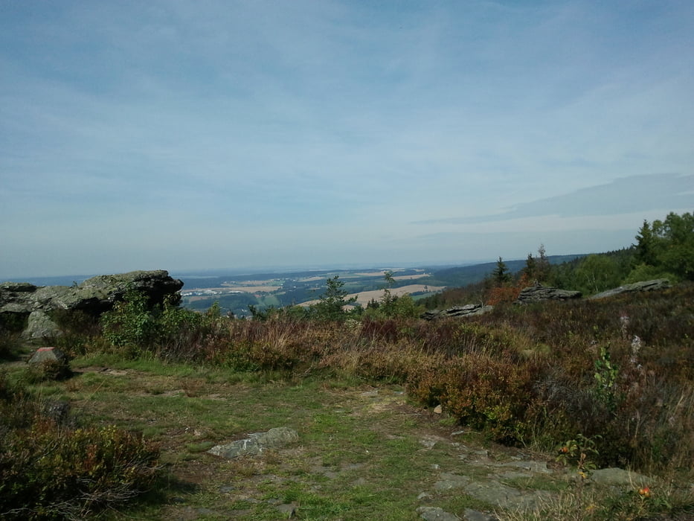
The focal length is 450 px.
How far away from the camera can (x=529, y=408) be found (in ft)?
19.0

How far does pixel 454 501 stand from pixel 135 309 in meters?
9.09

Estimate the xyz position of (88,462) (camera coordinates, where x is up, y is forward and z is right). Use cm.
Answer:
(-155, 346, -199)

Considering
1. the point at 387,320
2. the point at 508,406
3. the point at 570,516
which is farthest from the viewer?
the point at 387,320

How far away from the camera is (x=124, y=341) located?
33.7 ft

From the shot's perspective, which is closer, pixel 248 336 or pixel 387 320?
pixel 248 336

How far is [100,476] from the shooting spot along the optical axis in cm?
345

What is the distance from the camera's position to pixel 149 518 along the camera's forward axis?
3.40m

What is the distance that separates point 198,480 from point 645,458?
4.70 m

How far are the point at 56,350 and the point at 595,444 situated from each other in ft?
30.4

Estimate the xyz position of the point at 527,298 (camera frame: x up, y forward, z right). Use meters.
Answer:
(-2.32, 27.27, 10.97)

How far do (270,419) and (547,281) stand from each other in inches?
2722

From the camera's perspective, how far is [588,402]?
5.90m

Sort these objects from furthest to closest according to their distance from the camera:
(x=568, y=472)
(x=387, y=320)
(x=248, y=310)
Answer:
(x=248, y=310) → (x=387, y=320) → (x=568, y=472)

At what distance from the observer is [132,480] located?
3.58m

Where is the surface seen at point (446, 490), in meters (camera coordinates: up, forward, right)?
(-2.11, 4.12, 0.92)

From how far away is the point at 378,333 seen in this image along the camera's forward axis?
11.3 meters

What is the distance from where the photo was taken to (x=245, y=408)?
688cm

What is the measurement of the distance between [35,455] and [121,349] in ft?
23.6

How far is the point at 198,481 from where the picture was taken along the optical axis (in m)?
4.22

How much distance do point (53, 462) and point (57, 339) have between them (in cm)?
884

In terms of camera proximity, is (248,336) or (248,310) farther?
(248,310)

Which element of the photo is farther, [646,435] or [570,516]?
[646,435]
